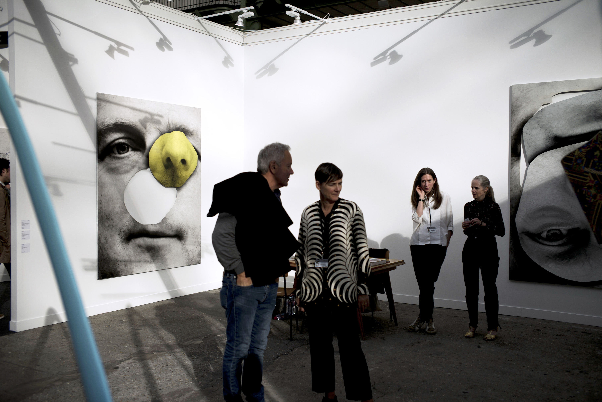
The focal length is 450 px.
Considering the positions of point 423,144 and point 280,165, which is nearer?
point 280,165

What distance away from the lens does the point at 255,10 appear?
31.3 feet

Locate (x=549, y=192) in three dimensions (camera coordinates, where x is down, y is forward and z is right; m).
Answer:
(-0.11, 5.53, 3.08)

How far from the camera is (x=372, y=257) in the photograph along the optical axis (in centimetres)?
567

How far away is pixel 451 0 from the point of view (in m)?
6.19

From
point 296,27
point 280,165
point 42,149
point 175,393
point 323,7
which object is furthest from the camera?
point 323,7

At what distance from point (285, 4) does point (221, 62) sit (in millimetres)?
1958

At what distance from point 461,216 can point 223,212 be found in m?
4.40

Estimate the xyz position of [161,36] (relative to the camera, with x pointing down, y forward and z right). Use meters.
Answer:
(-2.44, 6.63, -2.07)

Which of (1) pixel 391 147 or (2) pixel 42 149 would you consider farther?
(1) pixel 391 147

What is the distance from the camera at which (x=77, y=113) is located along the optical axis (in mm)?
5562

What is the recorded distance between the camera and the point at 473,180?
15.5 ft

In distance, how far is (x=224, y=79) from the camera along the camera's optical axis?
7.66m

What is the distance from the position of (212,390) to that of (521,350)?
3.01m

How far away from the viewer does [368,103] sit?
6.85 m

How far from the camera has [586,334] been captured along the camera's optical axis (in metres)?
4.92

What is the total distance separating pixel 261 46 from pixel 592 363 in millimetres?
6620

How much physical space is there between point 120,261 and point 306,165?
3.24 meters

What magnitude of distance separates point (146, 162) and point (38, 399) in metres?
3.61

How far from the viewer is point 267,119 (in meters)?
7.82

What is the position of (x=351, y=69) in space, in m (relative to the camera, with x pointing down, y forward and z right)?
(-2.08, 7.02, 0.80)

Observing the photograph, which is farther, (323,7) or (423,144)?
(323,7)

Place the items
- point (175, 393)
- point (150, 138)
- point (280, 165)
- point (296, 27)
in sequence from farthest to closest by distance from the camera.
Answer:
point (296, 27), point (150, 138), point (175, 393), point (280, 165)
